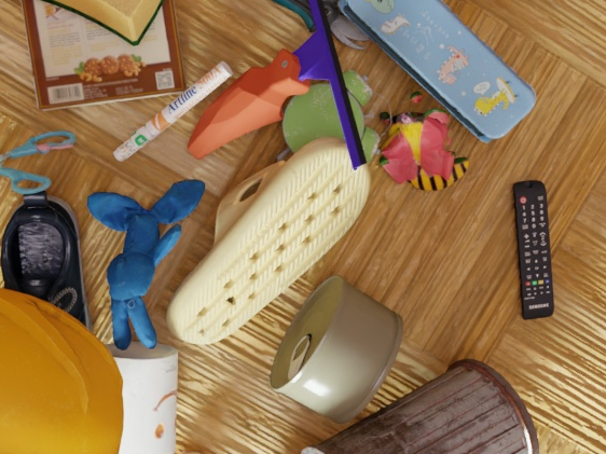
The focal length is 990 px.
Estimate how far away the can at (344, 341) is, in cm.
96.5
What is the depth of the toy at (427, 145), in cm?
98.9
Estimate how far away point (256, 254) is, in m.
0.93
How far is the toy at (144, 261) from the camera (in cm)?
95.7
